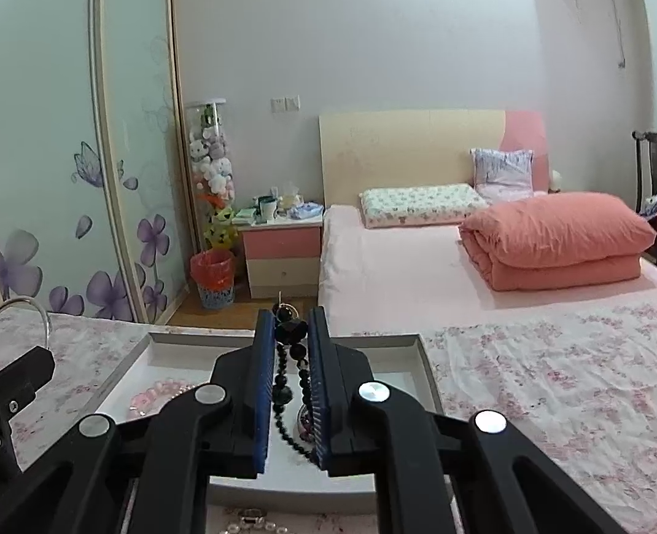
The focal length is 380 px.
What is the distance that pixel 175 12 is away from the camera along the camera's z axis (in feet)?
6.189

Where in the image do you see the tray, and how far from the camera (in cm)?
(160, 338), 42.8 cm

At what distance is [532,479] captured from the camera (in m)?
0.058

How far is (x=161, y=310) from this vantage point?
192.5cm

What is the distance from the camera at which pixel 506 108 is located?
2.082 meters

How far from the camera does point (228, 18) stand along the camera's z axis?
1.918 m

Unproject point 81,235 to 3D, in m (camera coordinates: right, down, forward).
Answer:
(-0.977, -0.102, 1.274)

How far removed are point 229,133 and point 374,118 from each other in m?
0.898

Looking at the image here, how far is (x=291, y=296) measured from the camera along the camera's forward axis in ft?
7.130

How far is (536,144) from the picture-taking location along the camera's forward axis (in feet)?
6.791

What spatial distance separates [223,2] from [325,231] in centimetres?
158.4

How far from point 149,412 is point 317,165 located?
206.4 cm

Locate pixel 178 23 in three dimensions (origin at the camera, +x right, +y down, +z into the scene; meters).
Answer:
(-0.939, -1.546, 1.916)

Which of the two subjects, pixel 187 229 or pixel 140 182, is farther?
pixel 187 229

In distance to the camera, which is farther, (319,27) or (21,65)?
(319,27)

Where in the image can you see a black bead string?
(285, 400)

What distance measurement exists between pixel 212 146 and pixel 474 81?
1.659m

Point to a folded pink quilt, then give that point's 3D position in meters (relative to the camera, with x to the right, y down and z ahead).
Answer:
(555, 244), at (0.741, -0.052, 1.072)

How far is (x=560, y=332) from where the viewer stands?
0.428 metres

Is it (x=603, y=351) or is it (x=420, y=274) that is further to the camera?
(x=420, y=274)
